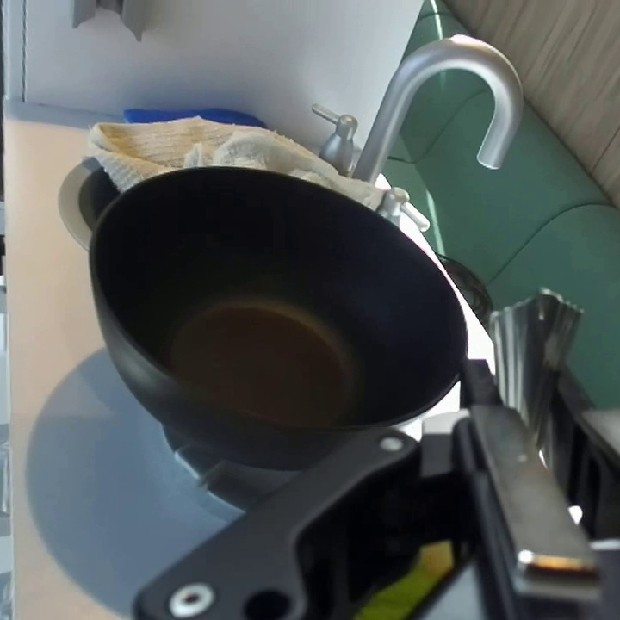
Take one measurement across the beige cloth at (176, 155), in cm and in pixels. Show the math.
True size: about 16.5 cm
Edges: (89, 149), (332, 166)
Apparent size = sqrt((332 - 89)^2 + (166 - 149)^2) = 244 px
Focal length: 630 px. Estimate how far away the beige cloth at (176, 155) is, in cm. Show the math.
Depth = focal length * true size / apparent size = 630 * 16.5 / 244 = 42.6 cm
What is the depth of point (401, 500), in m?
0.11
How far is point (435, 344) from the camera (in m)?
0.31
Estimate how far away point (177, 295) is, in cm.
31.2
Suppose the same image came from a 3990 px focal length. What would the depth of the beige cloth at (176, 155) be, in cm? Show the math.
Depth = focal length * true size / apparent size = 3990 * 16.5 / 244 = 269.8 cm
